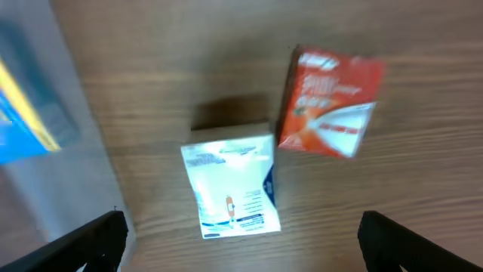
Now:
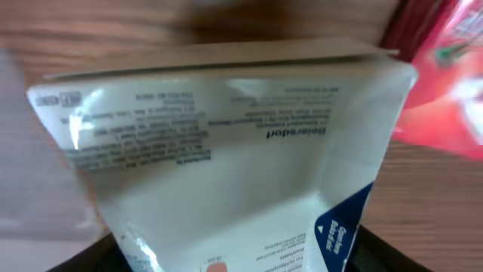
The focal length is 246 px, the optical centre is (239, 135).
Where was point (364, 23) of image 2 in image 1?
[272, 98]
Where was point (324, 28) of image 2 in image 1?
[255, 102]
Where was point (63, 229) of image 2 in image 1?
hidden
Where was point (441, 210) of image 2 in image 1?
[346, 194]
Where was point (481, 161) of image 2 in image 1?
[353, 160]
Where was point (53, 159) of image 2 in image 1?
[111, 184]
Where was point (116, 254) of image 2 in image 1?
on the gripper
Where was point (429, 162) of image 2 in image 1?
[327, 164]
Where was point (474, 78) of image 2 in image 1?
[312, 119]
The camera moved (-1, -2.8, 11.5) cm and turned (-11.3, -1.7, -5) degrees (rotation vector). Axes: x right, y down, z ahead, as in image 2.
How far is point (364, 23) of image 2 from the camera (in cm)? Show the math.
In image 1: (272, 98)
Lens distortion: small
Corrected for the turn = (272, 98) rotated by (11.3, 1.7, 5) degrees = (287, 50)
Parallax in x = 287 - 364 = -77 px
Pixels from centre = 287 - 239 = 48 px
Depth = (focal length × move right - pixels from centre × move ahead) / parallax = (246 × (-1) - 48 × 11.5) / (-77) = (-246 - 552) / (-77) = -798 / (-77) = 10.4 cm
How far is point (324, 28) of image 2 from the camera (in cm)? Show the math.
In image 1: (255, 102)
Lens distortion: small
Corrected for the turn = (255, 102) rotated by (11.3, 1.7, 5) degrees = (268, 52)
Parallax in x = 268 - 324 = -56 px
Pixels from centre = 268 - 239 = 29 px
Depth = (focal length × move right - pixels from centre × move ahead) / parallax = (246 × (-1) - 29 × 11.5) / (-56) = (-246 - 333.5) / (-56) = -579.5 / (-56) = 10.3 cm
